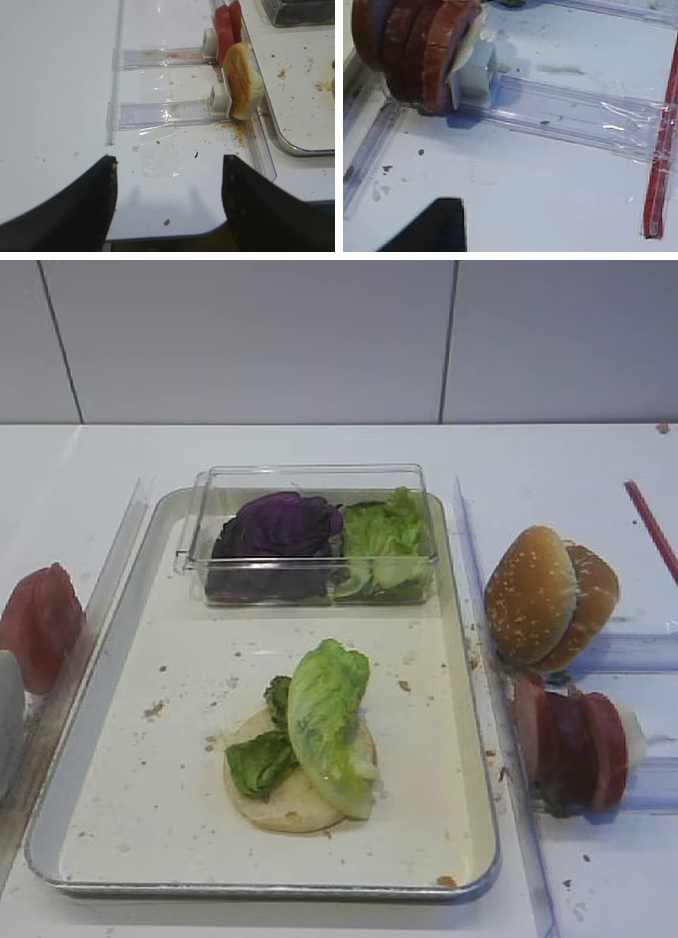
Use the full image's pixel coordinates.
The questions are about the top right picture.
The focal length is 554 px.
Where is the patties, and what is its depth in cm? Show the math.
Location: (411, 49)
Endpoints: (351, 19), (456, 54)
Span in pixels = √((456 − 351)² + (54 − 19)²) = 111 px
Physical span ≈ 5.5 cm
Distance = focal length × physical span ÷ span in pixels = 554 × 5.5 ÷ 111 = 27.5 cm
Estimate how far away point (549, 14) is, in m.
0.393
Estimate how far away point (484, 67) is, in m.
0.311
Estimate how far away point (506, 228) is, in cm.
29.9
